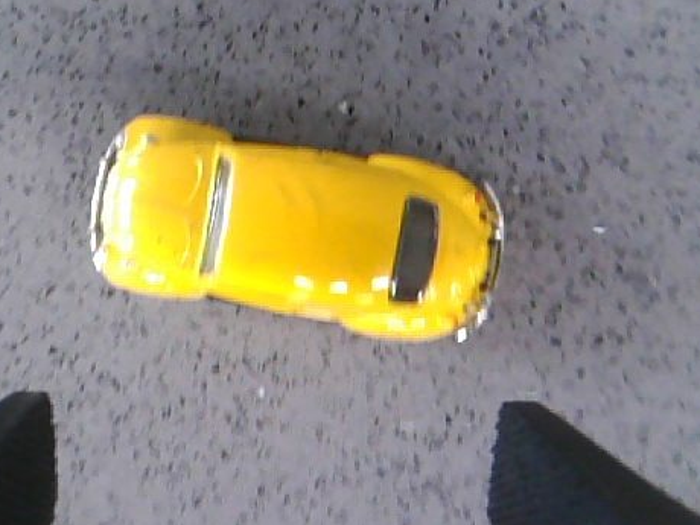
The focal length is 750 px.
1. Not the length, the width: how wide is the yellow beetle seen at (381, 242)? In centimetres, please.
Maybe 4.3 centimetres.
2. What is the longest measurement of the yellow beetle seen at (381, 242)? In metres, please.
Maybe 0.114 metres.
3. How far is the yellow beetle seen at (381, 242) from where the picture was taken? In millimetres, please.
That's 187 millimetres.
